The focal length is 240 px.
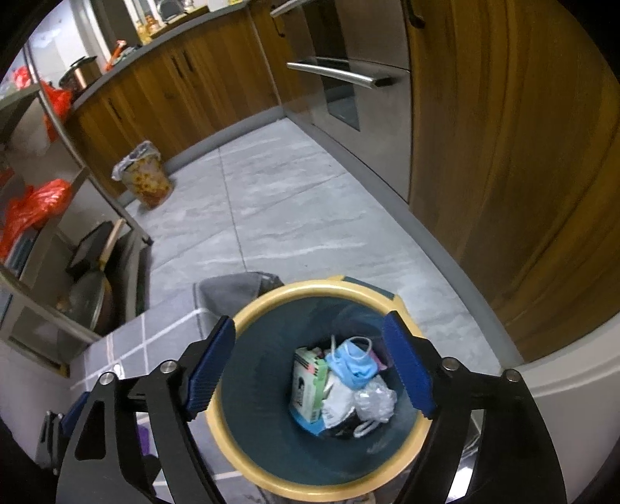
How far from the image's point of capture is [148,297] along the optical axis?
0.702 m

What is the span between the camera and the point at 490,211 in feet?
0.916

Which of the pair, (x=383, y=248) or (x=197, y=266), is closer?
(x=383, y=248)

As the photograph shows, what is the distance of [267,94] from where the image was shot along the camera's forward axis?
3.616 feet

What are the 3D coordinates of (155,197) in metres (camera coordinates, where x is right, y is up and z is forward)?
(-0.791, 0.299, 1.001)

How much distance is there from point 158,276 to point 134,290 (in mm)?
133

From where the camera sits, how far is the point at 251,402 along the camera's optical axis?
294mm

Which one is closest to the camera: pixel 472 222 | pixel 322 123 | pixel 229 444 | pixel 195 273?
pixel 229 444

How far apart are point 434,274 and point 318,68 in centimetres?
58.8

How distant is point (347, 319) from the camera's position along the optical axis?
324 millimetres

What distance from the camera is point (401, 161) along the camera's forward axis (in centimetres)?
45.8

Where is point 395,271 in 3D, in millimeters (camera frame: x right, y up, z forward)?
(207, -36, 560)

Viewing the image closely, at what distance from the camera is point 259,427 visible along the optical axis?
0.898 ft

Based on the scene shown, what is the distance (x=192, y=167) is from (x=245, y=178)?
507 mm

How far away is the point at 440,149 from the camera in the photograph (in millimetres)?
323

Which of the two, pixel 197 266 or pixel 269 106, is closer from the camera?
pixel 197 266

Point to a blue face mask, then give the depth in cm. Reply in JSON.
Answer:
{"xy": [355, 365], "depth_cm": 33.4}

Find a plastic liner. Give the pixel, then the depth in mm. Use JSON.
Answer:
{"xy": [147, 178], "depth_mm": 914}

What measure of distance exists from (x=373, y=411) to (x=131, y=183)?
126.8cm
